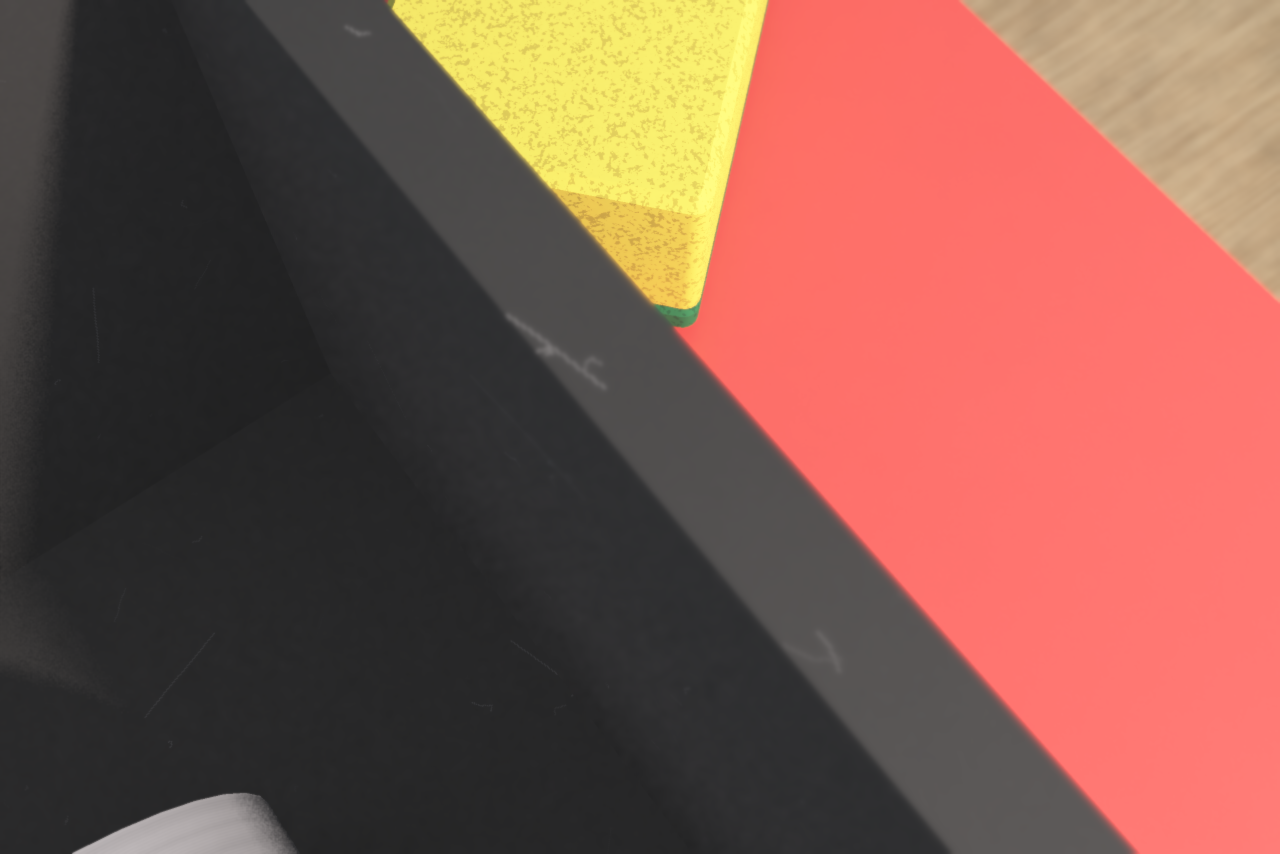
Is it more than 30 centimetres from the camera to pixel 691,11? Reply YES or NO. NO
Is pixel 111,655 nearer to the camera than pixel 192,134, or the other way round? pixel 192,134
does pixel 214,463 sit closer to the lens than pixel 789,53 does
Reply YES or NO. YES
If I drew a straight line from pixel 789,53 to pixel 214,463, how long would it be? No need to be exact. 14 centimetres
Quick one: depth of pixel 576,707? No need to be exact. 21 centimetres
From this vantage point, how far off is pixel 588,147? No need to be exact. 21 centimetres
